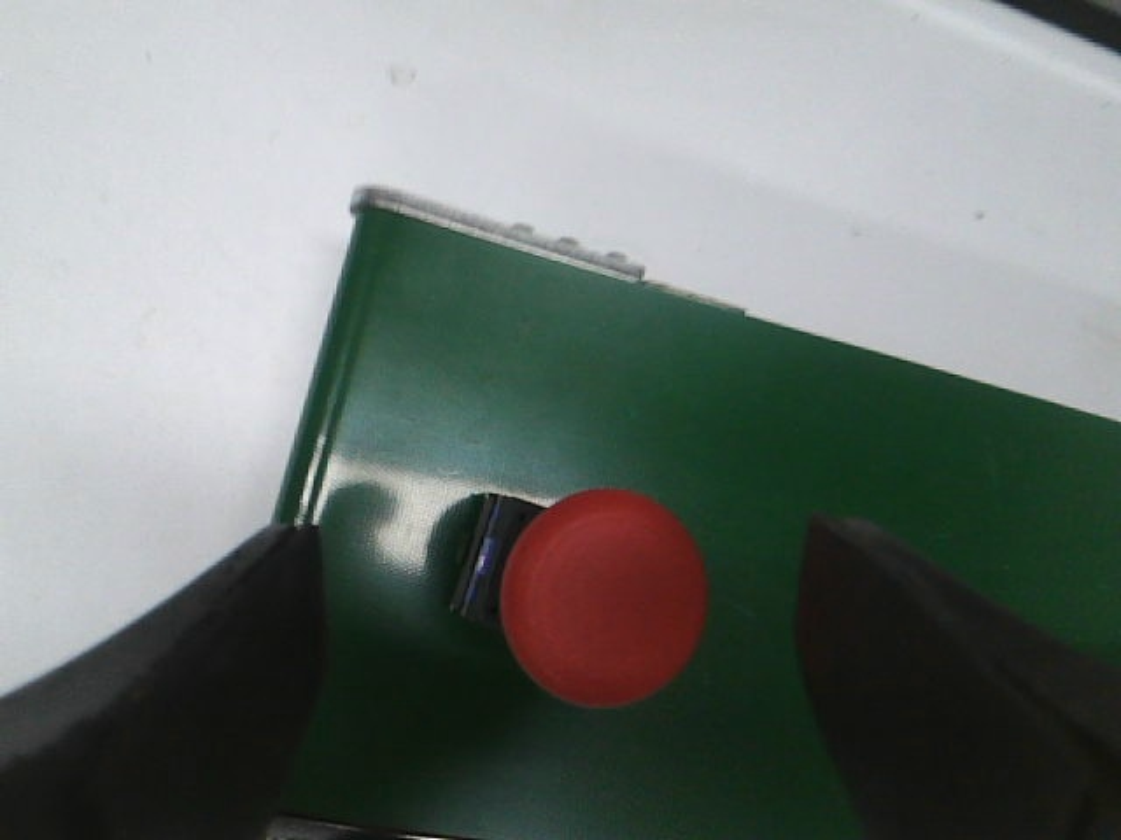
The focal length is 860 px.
Could a parallel gripper set to 0.06 meters close around the red button? (yes/no)
Yes
